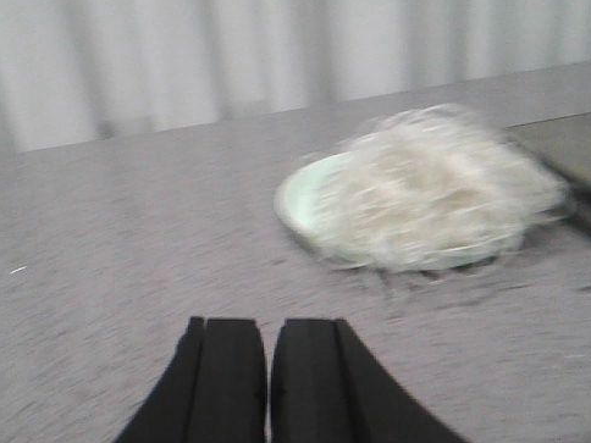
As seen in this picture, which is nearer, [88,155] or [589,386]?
[589,386]

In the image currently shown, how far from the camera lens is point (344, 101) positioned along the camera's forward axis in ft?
2.483

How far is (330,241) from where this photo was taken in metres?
0.390

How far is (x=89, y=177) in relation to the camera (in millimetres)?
590

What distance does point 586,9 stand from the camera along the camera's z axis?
0.800 m

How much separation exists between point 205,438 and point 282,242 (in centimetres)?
36.2

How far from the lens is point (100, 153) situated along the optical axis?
655 mm

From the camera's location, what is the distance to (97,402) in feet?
1.004

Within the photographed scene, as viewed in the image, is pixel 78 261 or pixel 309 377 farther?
pixel 78 261

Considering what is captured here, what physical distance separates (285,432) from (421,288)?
30.0 cm

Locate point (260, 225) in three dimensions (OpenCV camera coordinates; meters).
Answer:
(-0.027, 0.003, 0.468)

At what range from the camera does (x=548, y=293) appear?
0.362 m

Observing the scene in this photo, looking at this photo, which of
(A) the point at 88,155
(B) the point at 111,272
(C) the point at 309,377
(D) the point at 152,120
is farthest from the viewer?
(D) the point at 152,120

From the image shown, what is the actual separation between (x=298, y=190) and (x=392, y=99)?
0.319m

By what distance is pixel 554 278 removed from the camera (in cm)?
37.5

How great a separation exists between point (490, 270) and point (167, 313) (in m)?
0.206

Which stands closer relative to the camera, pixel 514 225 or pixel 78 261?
pixel 514 225

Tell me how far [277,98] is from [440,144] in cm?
38.6

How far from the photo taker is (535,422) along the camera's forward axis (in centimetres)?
27.6

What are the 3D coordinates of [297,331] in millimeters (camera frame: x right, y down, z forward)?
(0, 20, 110)

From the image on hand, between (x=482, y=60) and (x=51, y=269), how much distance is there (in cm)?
60.7

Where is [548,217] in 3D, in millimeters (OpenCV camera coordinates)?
(181, -3, 439)

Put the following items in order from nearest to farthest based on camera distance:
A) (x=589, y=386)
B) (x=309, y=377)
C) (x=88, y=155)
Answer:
1. (x=309, y=377)
2. (x=589, y=386)
3. (x=88, y=155)
